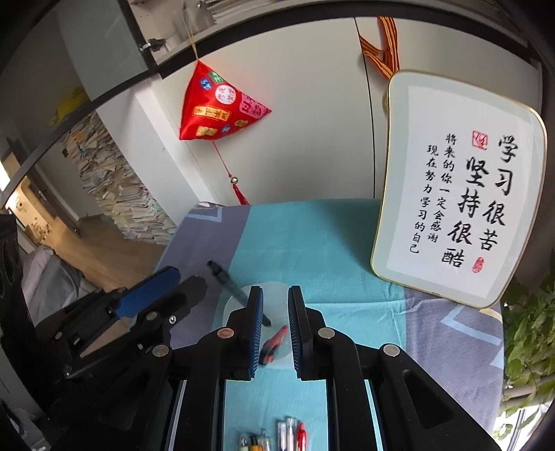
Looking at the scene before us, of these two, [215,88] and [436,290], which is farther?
[215,88]

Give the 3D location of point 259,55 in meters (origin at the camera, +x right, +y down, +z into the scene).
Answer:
(-0.035, -0.384, 0.331)

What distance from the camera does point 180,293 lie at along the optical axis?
12.0 cm

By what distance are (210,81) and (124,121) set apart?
34.4 cm

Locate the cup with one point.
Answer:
(239, 302)

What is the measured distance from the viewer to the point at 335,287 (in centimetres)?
26.0

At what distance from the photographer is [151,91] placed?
417 mm

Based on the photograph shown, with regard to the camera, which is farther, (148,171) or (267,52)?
(148,171)

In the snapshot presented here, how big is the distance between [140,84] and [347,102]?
533 mm

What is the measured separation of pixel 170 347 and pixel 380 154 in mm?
548

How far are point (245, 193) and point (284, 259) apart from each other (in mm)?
426

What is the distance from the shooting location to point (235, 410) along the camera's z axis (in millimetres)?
191

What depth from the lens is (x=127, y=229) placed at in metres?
1.325

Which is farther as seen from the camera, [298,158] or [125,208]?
[125,208]

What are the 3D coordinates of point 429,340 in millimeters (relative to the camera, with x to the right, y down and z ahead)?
(177, 119, 177)

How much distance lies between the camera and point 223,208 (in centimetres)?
43.2

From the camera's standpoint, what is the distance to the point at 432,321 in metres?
0.189

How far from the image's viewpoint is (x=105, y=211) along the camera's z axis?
120.6 centimetres
